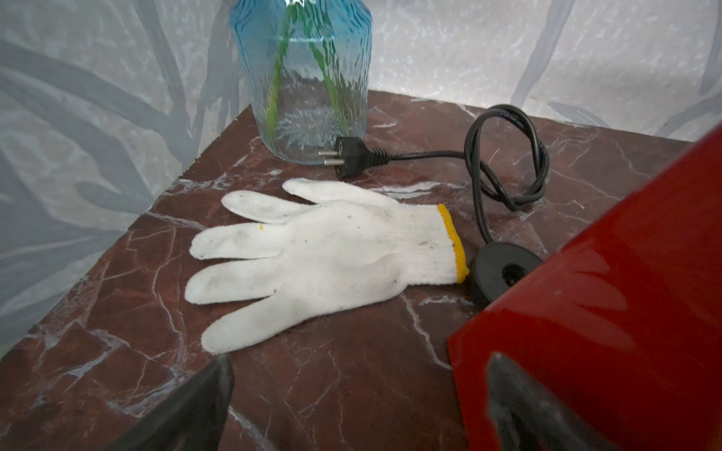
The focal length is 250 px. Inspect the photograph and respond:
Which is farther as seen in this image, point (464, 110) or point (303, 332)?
point (464, 110)

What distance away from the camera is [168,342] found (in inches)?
6.39

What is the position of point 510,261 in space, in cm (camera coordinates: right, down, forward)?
(11.2, 2.5, 18.7)

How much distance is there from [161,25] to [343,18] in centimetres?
19.5

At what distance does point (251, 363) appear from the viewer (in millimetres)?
158

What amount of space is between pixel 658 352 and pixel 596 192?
0.905ft

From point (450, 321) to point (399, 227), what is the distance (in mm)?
78

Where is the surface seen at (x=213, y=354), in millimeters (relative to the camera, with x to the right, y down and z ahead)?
(-87, 73, 151)

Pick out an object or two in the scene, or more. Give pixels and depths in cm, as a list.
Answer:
- white glove (323, 258): 19.5 cm

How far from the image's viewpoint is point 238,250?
197 mm

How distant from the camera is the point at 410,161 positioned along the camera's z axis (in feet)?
0.925

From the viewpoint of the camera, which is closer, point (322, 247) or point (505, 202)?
point (322, 247)

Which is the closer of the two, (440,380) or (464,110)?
(440,380)

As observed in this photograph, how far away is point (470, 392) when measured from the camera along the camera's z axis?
0.138 meters

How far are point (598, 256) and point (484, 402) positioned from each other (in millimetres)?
89

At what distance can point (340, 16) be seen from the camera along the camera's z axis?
204mm

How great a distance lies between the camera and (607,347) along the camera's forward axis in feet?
0.237

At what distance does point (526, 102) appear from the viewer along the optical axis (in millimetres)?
376
